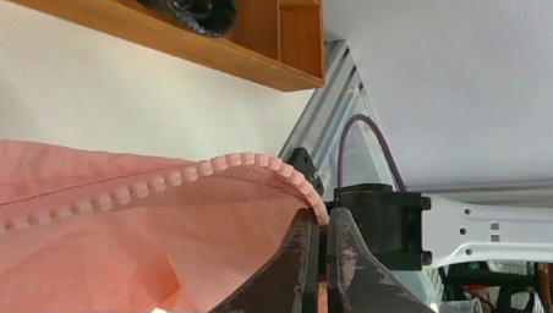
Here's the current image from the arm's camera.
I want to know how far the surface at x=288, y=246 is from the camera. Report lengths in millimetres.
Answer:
roughly 110 millimetres
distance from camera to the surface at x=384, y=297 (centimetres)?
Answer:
roughly 8.2 centimetres
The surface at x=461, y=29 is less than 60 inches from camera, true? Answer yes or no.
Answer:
yes
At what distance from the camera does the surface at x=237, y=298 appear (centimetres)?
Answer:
roughly 8.6 centimetres
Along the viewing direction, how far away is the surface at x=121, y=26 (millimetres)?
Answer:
roughly 360 millimetres
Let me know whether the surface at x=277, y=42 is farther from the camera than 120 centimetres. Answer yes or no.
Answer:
no
